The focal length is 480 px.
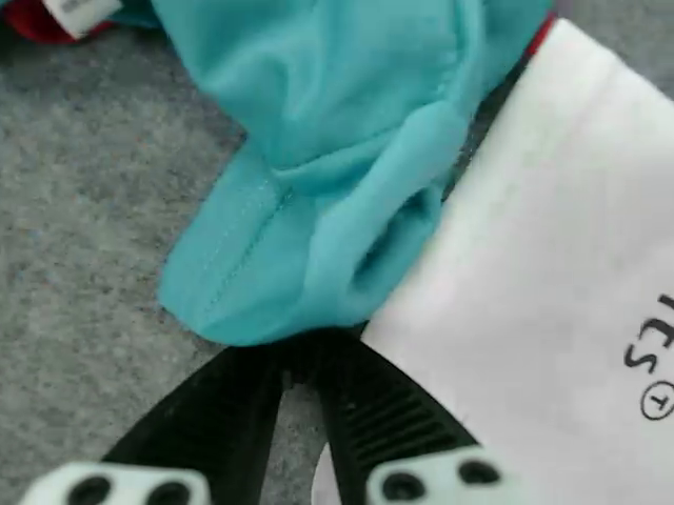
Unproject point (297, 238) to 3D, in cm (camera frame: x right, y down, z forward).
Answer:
(-0.7, -0.3, 11.5)

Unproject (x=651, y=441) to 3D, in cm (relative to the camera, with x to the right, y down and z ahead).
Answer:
(9.7, 5.8, 14.2)

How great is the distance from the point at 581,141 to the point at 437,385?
7.7 cm

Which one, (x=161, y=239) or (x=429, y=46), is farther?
(x=161, y=239)

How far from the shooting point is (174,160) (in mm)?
125

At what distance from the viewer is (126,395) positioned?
0.434ft

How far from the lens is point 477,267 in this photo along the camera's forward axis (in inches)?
5.22

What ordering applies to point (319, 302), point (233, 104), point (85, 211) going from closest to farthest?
point (319, 302) → point (233, 104) → point (85, 211)

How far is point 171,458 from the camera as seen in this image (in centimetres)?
8.0

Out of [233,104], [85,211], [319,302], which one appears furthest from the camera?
[85,211]

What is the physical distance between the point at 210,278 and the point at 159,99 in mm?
48

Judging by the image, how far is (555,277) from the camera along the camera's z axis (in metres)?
0.13

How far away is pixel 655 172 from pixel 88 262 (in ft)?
0.51

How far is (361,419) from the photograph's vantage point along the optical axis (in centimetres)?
9.1

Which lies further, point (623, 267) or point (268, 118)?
point (623, 267)

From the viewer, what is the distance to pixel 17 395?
5.15 inches

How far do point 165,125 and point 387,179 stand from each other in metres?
0.07

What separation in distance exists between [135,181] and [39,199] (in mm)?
25

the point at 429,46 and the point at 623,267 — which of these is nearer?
the point at 429,46

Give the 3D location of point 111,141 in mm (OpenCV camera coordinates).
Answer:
(-55, -28, 123)

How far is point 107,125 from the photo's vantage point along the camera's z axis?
0.12 meters

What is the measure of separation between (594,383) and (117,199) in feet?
0.47

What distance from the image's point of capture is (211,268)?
11.9 centimetres
